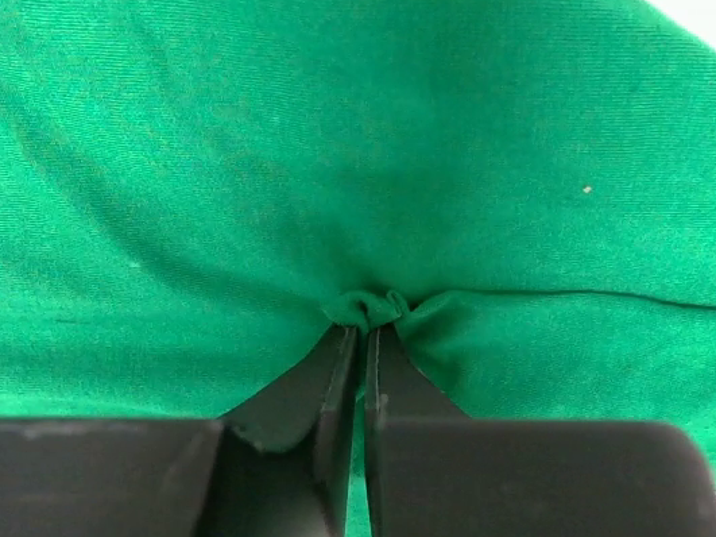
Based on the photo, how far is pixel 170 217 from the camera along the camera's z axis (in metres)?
0.122

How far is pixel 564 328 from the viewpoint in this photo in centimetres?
13.2

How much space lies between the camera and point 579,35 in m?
0.097

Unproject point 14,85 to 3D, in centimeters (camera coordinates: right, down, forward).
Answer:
(-6.8, -3.6, 10.8)

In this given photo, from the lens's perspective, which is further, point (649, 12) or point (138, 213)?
point (138, 213)

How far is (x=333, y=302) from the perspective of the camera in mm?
132

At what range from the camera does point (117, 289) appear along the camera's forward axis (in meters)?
0.131

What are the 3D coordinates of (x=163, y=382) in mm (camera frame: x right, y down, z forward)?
(-53, 31, 148)

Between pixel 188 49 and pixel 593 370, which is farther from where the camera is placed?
pixel 593 370

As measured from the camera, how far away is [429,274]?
0.127m

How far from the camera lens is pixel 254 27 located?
0.100 metres

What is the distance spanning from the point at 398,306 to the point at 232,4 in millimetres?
74

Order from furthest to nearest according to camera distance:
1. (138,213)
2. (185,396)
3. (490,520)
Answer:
(185,396)
(138,213)
(490,520)

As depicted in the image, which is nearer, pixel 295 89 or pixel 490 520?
pixel 490 520

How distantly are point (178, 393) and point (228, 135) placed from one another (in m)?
0.076

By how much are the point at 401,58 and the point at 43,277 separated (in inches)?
3.85

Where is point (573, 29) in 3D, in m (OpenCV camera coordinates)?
(0.040, -0.044, 0.096)

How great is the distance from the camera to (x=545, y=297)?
127 millimetres

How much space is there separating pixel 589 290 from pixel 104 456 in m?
0.119

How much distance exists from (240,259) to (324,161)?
3.2 centimetres

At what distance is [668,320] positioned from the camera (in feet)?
0.424

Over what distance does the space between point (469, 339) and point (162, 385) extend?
0.278 ft

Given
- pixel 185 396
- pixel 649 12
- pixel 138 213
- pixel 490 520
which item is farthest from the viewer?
pixel 185 396
